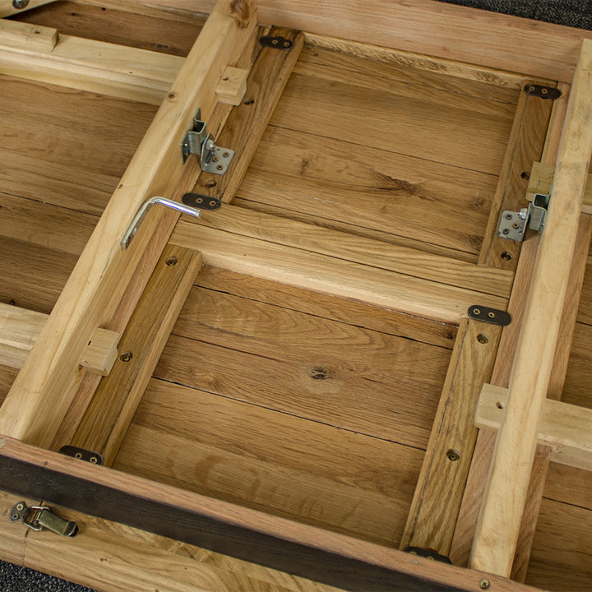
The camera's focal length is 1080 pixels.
**Question:** Does the width of the wooden block at pixel [100, 352] exceed 0.066 m? Write 1 for yes and 0 for no.
**Answer:** 0

**Question:** the depth at the wooden block at pixel [100, 352]? No need to be exact.
**Answer:** ~1.2 m.

**Question:** hmm, the wooden plank at pixel [329, 273] or the metal latch at pixel [42, 519], which one is actually larger
**Answer:** The wooden plank.

**Question:** I want to know how far the wooden plank at pixel [329, 273] is from the camera. No need to be exact.
**Answer:** ~1.3 m.

**Question:** Determine whether the metal latch at pixel [42, 519] is wider than 0.011 m. Write 1 for yes and 0 for no.
**Answer:** 1

**Question:** How far from the metal latch at pixel [42, 519] is the wooden plank at pixel [329, 273]? No need to be exact.
**Answer:** ~0.5 m.

